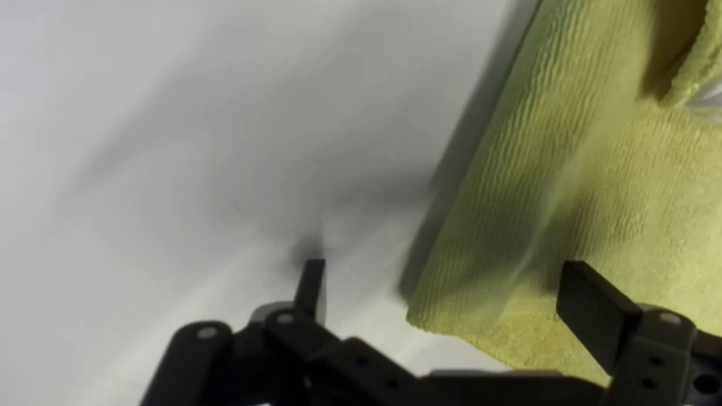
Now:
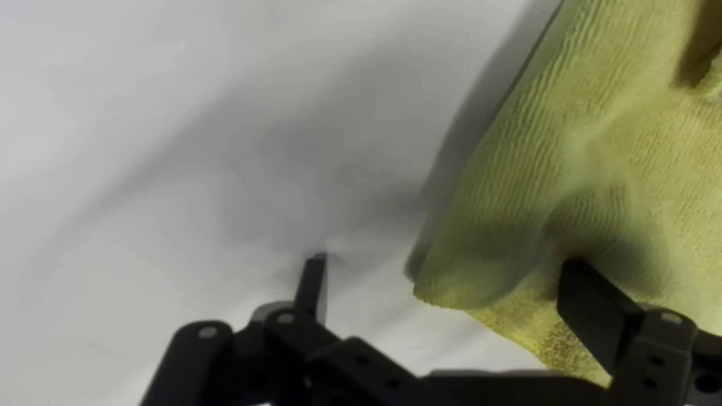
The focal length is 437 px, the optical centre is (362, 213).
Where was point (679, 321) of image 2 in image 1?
on the gripper
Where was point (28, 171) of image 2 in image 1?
[42, 247]
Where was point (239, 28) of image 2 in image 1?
[223, 96]
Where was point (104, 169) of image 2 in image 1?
[112, 237]
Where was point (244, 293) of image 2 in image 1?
hidden
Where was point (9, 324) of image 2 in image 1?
[41, 385]
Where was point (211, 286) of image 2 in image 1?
hidden
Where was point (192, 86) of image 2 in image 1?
[186, 153]
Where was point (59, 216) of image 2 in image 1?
[75, 283]
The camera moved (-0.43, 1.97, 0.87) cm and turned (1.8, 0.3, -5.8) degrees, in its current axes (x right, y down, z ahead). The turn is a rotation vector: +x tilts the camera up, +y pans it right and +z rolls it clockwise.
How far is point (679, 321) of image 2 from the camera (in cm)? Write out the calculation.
Same point in image 1: it moves with the camera, so can't triangulate
Depth by eye ~ 11.4 cm
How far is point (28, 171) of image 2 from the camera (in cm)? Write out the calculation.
Same point in image 1: (42, 247)
Lens distortion: small
With the camera's turn undone = (42, 247) rotated by (-1.8, -0.3, 5.8) degrees = (35, 228)
Parallax in y = 228 - 171 = 57 px
Pixels from centre = 228 - 213 = 15 px
Depth = (focal length * move down - pixels from centre * move ahead) / parallax = (437 * 1.97 - 15 * 0.87) / 57 = (860.89 - 13.05) / 57 = 847.84 / 57 = 14.9 cm
